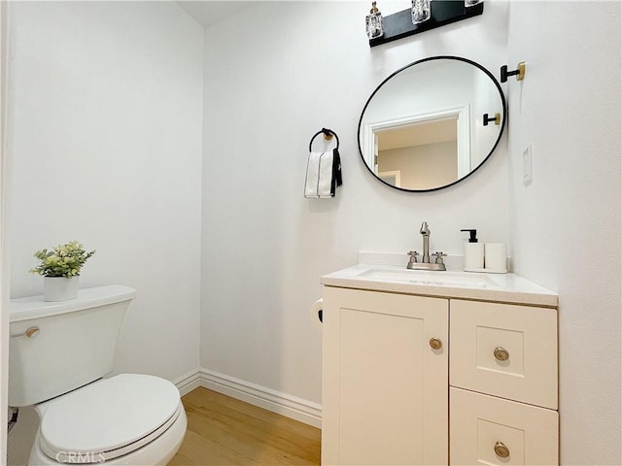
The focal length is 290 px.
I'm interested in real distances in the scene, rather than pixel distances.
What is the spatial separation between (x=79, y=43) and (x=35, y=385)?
1519mm

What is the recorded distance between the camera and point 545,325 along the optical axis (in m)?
0.74

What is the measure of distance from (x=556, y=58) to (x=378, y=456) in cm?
126

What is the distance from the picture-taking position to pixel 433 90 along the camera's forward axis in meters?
1.38

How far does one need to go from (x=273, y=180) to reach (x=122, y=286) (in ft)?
3.19

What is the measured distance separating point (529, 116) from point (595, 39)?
48 centimetres

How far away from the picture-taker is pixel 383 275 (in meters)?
1.27

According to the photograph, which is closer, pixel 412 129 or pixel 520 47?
pixel 520 47

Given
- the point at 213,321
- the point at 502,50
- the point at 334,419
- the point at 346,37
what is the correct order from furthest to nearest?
the point at 213,321
the point at 346,37
the point at 502,50
the point at 334,419

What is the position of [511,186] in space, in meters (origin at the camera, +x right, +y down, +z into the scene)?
(0.83, -0.19, 1.21)

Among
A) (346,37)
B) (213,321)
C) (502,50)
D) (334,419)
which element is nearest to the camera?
(334,419)

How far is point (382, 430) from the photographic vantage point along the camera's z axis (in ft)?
3.12

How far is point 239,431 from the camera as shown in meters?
1.56

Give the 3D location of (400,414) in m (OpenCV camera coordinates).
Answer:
(0.28, 0.57, 0.92)

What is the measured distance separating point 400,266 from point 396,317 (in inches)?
20.1

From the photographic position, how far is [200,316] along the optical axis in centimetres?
205

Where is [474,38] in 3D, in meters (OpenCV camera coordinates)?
(0.73, -0.87, 1.32)

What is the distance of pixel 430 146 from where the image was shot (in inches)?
54.9

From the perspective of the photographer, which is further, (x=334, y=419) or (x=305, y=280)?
(x=305, y=280)

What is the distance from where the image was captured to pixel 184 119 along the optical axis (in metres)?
1.95

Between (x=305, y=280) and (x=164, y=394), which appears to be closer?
(x=164, y=394)

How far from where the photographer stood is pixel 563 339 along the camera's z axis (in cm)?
71

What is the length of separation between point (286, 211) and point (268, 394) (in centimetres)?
110
